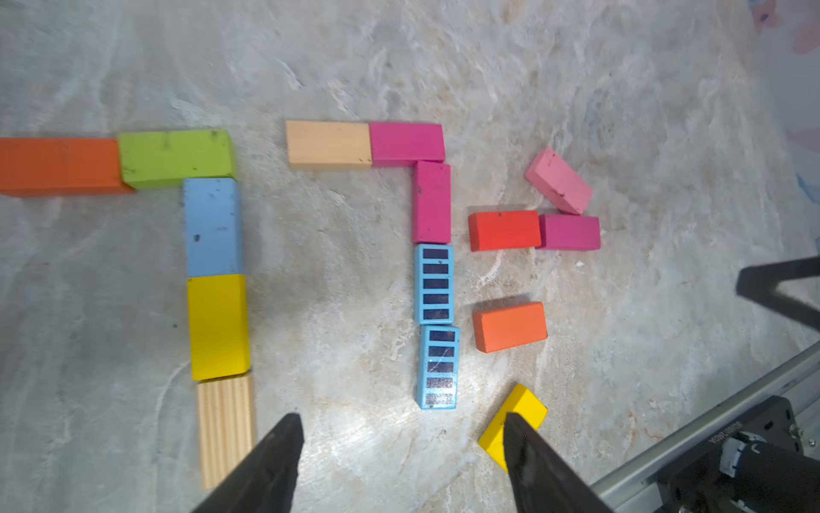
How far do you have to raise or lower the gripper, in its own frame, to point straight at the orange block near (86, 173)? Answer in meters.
0.054m up.

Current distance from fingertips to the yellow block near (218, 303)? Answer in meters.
0.151m.

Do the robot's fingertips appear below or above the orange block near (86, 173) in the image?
Below.

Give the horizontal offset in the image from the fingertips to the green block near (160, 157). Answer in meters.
0.155m left.

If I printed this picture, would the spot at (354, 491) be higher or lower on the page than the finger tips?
Lower.

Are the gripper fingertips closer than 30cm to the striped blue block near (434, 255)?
Yes.

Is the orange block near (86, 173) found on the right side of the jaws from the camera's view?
No.

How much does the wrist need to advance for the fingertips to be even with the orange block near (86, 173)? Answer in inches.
4.5in.

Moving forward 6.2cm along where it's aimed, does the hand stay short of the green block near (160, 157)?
Yes.

